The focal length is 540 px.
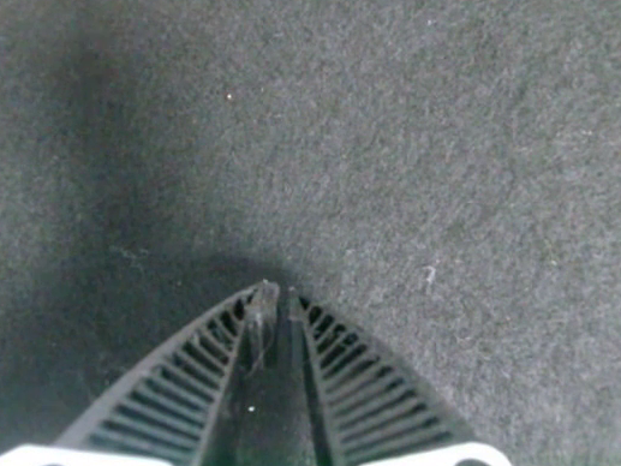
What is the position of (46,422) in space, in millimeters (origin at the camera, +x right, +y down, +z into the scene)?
(-75, 54, 156)

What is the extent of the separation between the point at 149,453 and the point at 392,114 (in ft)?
0.332

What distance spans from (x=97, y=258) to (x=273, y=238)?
0.053 m

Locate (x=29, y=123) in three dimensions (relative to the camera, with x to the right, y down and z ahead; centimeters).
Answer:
(-8.7, -3.4, 16.6)

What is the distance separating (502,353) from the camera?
0.448ft

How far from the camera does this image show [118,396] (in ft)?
0.306

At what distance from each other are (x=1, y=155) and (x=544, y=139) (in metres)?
0.157

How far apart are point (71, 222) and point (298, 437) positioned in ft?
0.294

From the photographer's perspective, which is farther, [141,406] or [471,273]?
[471,273]

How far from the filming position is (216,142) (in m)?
0.154

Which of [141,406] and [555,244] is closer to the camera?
[141,406]

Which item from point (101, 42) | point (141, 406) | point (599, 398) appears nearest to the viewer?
point (141, 406)

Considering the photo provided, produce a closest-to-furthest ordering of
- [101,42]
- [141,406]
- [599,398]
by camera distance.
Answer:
[141,406] → [599,398] → [101,42]

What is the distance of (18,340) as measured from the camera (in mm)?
160

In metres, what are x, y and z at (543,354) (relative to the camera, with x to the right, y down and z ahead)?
(0.056, 0.029, 0.135)

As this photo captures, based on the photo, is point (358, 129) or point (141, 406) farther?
point (358, 129)

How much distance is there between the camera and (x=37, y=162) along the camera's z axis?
16.4 cm

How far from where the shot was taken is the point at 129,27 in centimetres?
16.3

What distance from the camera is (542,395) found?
13.4cm

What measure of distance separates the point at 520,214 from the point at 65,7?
14.8cm

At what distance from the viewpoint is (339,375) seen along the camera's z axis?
102 mm

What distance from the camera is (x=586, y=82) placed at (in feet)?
0.451

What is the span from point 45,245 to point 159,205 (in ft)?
0.124
